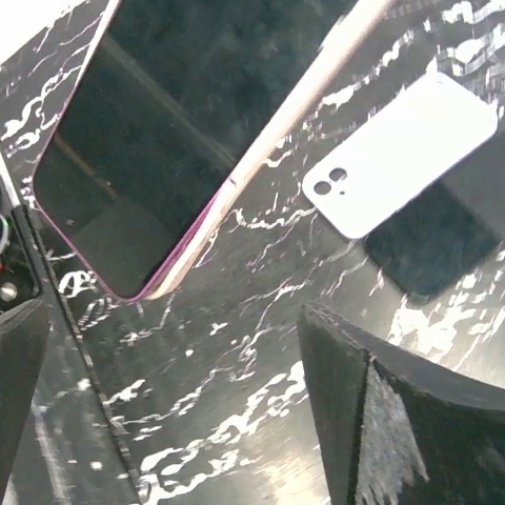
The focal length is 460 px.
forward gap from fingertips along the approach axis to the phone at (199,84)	4.7 centimeters
